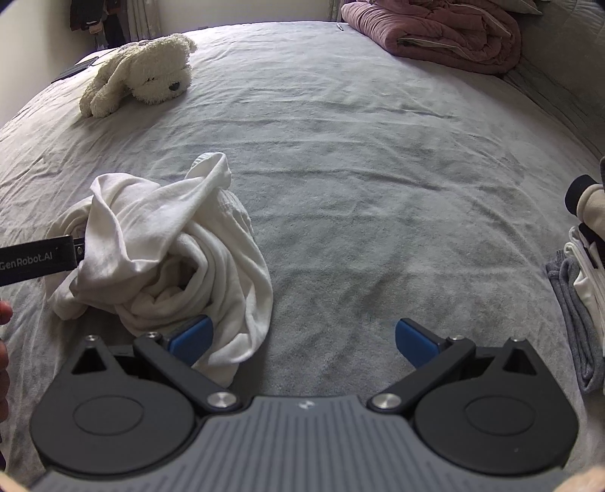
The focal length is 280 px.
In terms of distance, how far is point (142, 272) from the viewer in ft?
0.365

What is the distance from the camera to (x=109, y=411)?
42 mm

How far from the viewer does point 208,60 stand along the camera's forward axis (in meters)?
0.480

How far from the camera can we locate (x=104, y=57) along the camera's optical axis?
78.3 cm

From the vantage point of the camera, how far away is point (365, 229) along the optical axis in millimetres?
190

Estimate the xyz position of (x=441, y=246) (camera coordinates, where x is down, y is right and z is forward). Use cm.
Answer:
(-0.3, 9.8, 18.4)

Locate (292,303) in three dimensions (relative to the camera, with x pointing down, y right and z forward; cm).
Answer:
(2.9, -0.6, 15.6)

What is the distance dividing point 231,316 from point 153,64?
38.1 centimetres

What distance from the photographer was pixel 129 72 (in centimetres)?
28.7

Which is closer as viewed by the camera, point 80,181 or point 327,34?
point 80,181

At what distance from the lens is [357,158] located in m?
0.244

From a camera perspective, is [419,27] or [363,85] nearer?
[363,85]

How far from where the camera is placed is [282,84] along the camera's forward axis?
1.198ft

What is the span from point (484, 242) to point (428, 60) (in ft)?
2.032

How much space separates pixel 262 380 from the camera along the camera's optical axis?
130 millimetres

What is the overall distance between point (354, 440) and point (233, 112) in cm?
33.7

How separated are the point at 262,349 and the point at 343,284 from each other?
0.060 meters

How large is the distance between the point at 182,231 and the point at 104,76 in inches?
19.04

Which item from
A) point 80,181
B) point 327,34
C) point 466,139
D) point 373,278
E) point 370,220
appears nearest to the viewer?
point 373,278

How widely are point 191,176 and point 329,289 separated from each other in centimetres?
11.5

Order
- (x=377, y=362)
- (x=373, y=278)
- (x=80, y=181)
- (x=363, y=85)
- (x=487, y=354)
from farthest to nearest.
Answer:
(x=363, y=85)
(x=80, y=181)
(x=373, y=278)
(x=377, y=362)
(x=487, y=354)

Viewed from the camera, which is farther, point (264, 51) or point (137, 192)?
point (264, 51)

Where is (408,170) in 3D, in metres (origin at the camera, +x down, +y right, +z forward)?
(-0.074, 0.096, 0.239)
